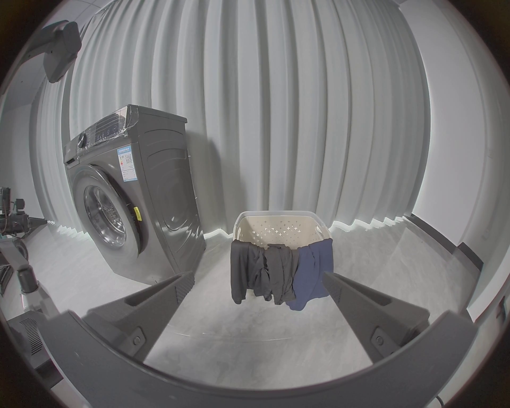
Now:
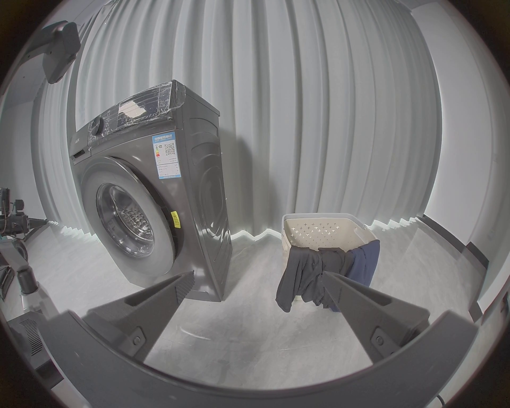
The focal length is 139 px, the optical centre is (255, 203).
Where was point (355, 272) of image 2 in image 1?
[302, 269]
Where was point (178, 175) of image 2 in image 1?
[135, 178]
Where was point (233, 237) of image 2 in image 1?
[208, 234]
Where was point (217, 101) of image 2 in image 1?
[188, 107]
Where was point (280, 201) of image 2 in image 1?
[251, 199]
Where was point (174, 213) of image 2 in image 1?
[135, 208]
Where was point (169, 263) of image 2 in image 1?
[136, 251]
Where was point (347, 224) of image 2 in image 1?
[309, 223]
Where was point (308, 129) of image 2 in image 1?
[275, 130]
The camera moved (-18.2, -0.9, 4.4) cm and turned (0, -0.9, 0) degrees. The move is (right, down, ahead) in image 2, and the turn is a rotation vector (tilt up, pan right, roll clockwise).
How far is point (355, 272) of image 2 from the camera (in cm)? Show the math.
Same point in image 1: (302, 269)
Lens distortion: too large to triangulate
Depth by eye ≈ 40.0 cm
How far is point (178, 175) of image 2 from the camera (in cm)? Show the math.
Same point in image 1: (135, 178)
Lens distortion: too large to triangulate
Depth by eye ≈ 30.8 cm
